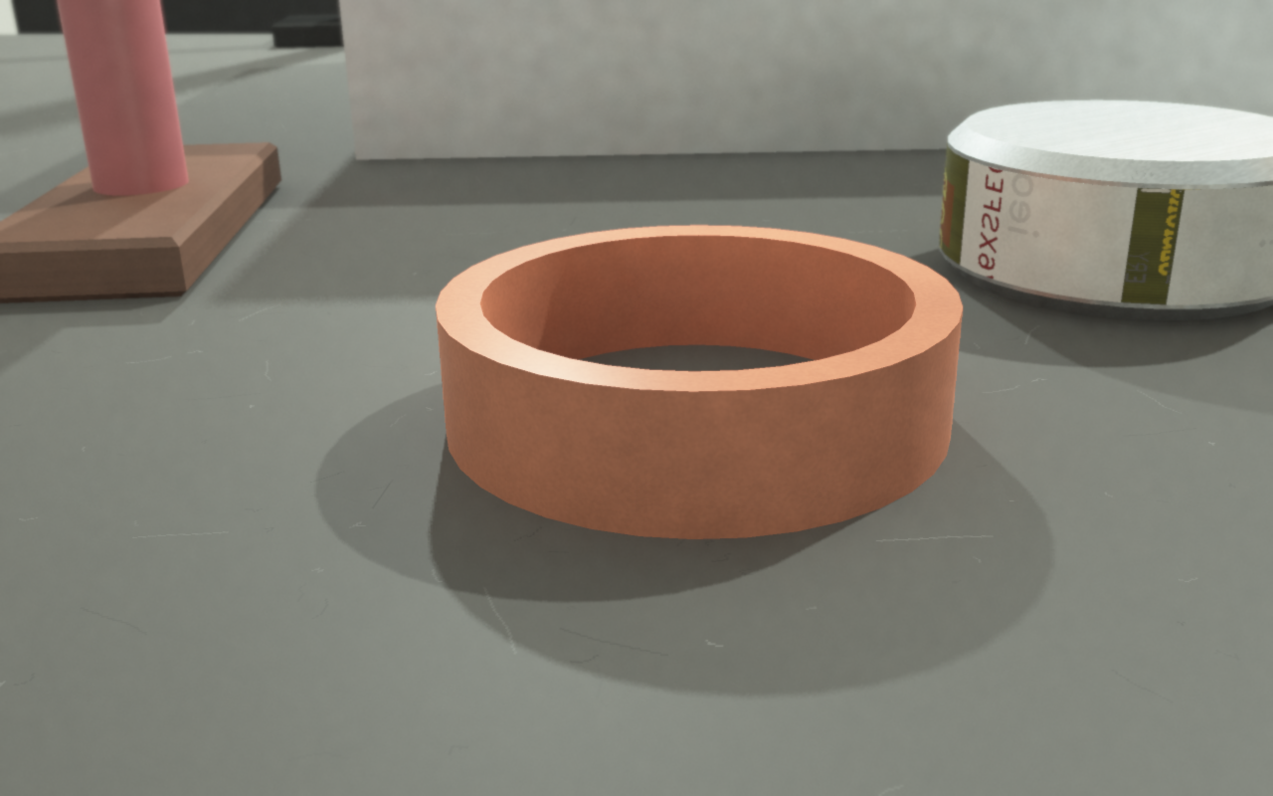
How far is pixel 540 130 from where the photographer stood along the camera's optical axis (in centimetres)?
43.6

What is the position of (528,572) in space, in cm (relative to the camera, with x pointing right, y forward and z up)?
(-1.5, 17.5, -2.5)

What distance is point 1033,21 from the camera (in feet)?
1.388

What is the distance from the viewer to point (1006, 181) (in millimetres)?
270

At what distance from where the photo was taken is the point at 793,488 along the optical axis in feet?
0.595

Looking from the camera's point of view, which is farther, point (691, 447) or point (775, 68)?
point (775, 68)

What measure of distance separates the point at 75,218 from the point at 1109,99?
0.340 metres

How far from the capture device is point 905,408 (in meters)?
0.187

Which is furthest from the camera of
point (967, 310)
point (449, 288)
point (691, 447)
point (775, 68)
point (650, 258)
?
point (775, 68)

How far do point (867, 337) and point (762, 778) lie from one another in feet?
0.393

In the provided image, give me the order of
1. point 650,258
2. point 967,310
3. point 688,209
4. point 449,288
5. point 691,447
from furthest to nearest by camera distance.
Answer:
point 688,209 → point 967,310 → point 650,258 → point 449,288 → point 691,447

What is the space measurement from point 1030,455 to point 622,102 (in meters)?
0.262

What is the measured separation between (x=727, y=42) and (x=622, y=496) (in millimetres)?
281

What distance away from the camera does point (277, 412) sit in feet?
0.754

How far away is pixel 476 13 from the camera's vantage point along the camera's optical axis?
16.53 inches

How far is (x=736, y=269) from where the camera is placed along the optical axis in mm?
252

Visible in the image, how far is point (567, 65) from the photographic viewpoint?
1.401ft

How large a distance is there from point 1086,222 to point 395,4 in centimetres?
25.8

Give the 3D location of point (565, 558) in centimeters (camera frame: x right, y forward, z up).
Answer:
(-1.0, 17.8, -2.3)

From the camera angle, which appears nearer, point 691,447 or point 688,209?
point 691,447

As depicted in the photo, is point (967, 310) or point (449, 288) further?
point (967, 310)

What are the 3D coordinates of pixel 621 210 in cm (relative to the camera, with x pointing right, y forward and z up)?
(-0.5, 36.8, 5.7)

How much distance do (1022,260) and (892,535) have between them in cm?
11.3
